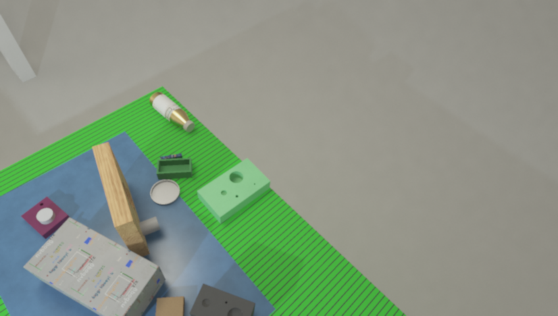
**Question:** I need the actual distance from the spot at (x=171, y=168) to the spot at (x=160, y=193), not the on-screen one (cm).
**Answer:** ~7.7 cm

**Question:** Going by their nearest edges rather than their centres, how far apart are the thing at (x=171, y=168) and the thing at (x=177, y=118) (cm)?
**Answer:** ~9.6 cm

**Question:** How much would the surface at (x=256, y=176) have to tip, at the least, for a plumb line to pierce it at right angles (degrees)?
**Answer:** ~0°

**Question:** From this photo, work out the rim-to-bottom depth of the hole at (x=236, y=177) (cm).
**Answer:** ~2.9 cm

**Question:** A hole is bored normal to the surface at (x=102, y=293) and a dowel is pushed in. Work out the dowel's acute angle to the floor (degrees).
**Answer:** ~90°

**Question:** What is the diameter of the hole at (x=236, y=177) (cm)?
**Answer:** ~3.5 cm

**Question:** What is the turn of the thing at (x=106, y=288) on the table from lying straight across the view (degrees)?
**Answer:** ~26°

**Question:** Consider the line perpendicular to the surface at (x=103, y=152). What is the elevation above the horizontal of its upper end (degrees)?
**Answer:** ~90°

